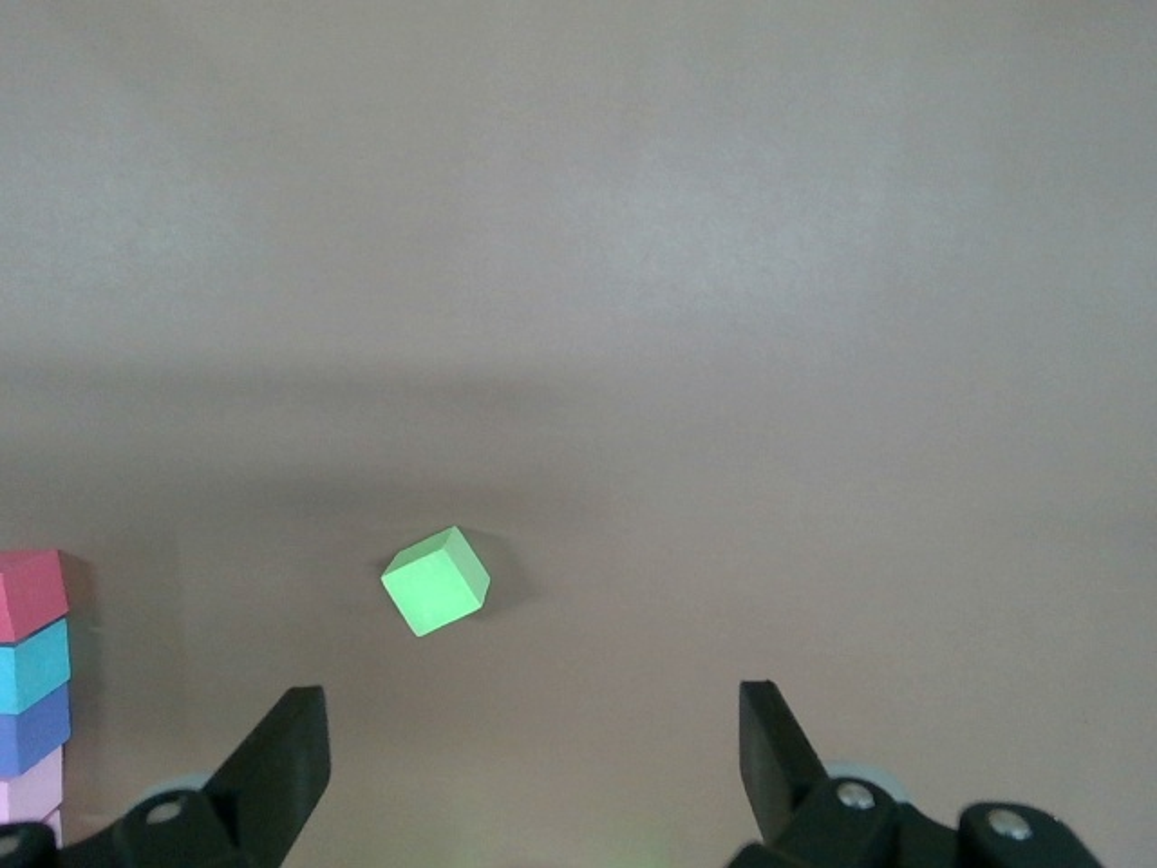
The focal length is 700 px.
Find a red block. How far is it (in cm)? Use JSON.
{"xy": [33, 601], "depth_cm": 59.4}
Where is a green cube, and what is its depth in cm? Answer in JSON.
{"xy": [436, 579], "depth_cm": 56.0}
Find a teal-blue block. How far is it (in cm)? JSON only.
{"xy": [33, 664], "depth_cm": 60.2}
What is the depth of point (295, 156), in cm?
55.5
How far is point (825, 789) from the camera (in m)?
0.108
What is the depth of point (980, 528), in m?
0.606
